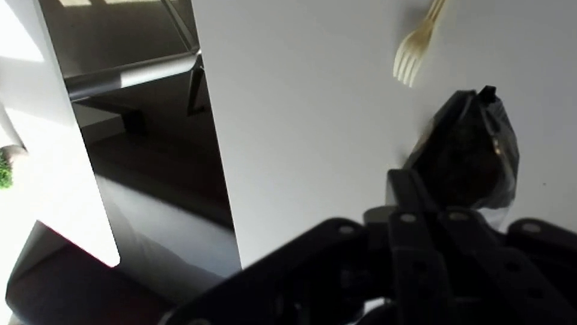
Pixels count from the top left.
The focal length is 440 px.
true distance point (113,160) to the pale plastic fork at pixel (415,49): 1.667 m
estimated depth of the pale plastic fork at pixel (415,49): 0.369 m
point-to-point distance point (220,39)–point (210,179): 1.011 m
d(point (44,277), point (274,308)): 2.153 m
